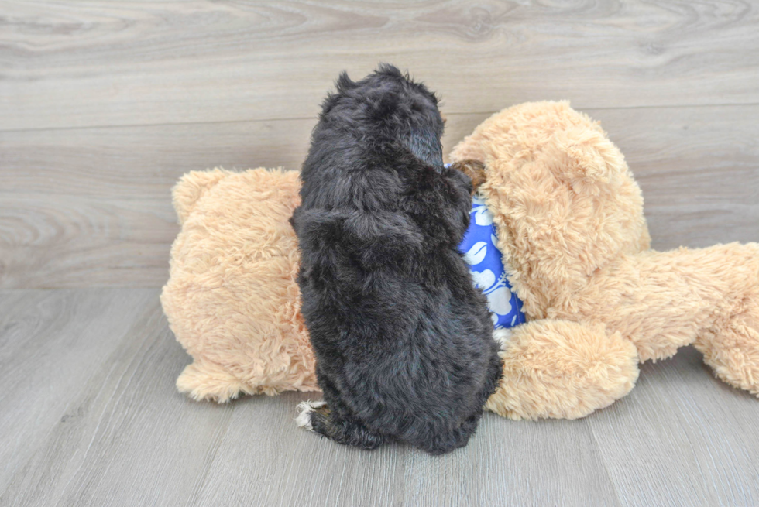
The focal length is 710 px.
The black puppy sits 50.7 cm from the camera.
Looking through the camera, the tan teddy bear at (238, 285) is about 59.7 cm away.
